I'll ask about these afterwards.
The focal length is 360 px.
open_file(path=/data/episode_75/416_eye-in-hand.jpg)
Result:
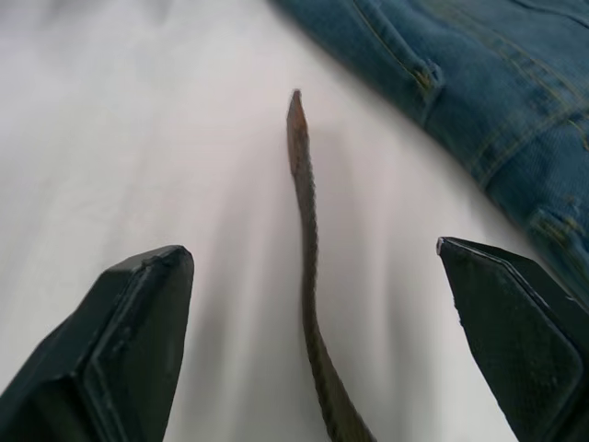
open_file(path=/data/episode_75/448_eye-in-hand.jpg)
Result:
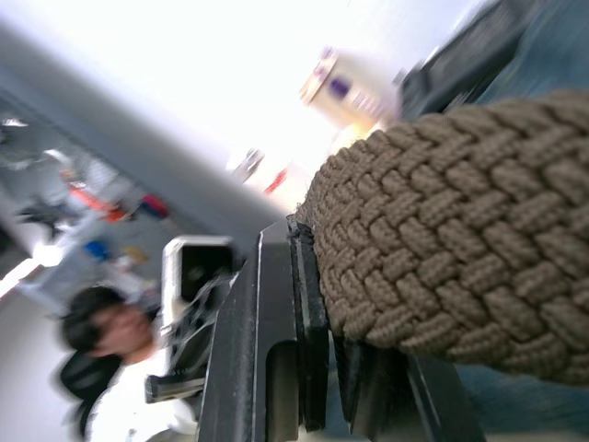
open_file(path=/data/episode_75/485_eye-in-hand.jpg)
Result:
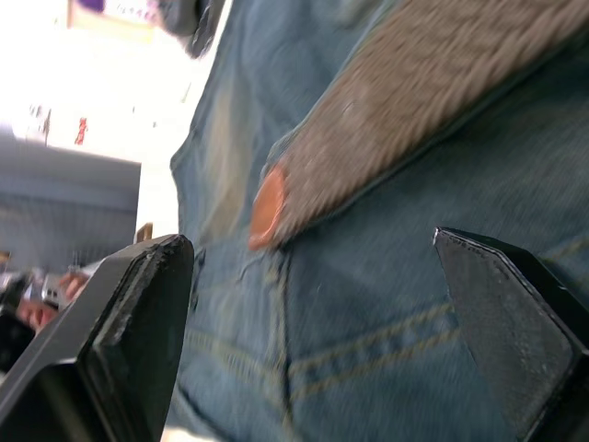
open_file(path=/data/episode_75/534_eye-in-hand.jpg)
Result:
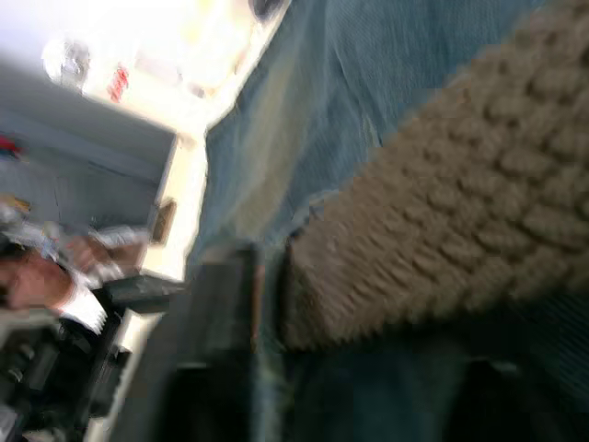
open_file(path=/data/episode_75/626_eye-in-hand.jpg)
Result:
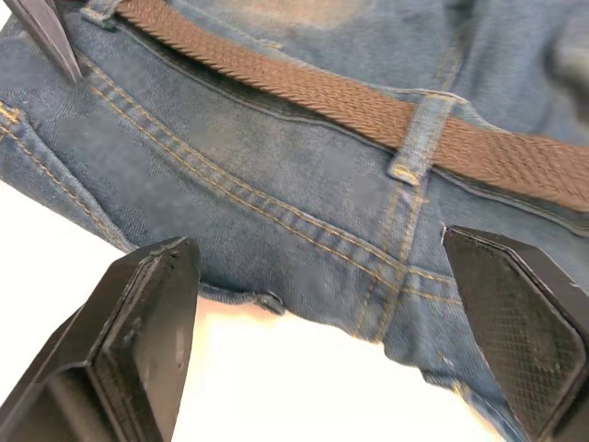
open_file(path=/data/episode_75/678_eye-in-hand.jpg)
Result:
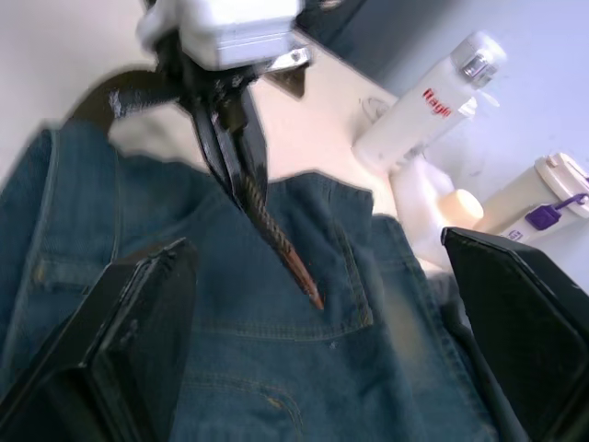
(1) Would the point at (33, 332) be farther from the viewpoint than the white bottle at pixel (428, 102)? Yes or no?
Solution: No
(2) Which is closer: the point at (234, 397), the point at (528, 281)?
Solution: The point at (528, 281) is closer.
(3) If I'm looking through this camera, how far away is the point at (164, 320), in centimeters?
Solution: Depth: 7.2 centimetres.
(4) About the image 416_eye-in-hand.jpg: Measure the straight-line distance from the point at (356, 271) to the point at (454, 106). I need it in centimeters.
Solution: My estimate is 9.0 centimetres.
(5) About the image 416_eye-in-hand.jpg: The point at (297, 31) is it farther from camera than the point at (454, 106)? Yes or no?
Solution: Yes
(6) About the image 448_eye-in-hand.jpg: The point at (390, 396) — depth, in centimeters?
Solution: It's 6.2 centimetres away.
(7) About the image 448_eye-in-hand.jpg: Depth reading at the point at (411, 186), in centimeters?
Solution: The point at (411, 186) sits about 5.6 centimetres away.
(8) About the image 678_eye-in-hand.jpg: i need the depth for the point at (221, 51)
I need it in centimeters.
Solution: Looks like 13.9 centimetres.
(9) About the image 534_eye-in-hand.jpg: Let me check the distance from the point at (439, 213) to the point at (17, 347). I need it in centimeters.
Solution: Straight line: 19.8 centimetres.
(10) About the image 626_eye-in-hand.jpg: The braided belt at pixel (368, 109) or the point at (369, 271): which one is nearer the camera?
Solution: the point at (369, 271)
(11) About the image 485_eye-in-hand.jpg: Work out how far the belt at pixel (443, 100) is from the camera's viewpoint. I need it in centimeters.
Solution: I'd estimate 9.5 centimetres.
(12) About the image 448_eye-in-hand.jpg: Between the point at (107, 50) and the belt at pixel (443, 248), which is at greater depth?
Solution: Looks like the point at (107, 50).
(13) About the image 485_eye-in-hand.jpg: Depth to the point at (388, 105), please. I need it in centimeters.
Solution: Maybe 11.1 centimetres.
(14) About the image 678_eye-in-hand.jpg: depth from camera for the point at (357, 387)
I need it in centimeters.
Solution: 27.5 centimetres from the camera.
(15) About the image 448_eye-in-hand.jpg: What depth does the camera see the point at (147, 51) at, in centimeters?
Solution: 81.6 centimetres.
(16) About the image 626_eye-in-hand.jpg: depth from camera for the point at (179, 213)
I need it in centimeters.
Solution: 13.3 centimetres or so.
